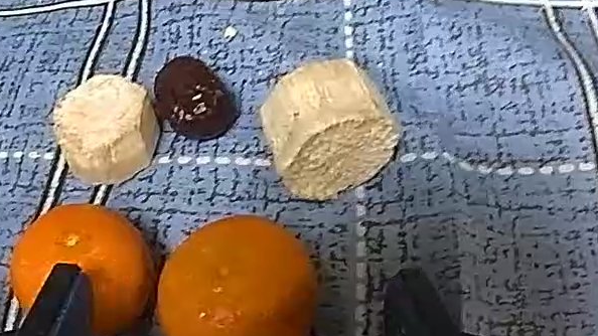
In the image, the orange at pixel (x=236, y=301) is, relative to the pale rough chunk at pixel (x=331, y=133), on the left.
Toward the pale rough chunk, the orange at pixel (x=236, y=301) must move in the image in this vertical direction: up.
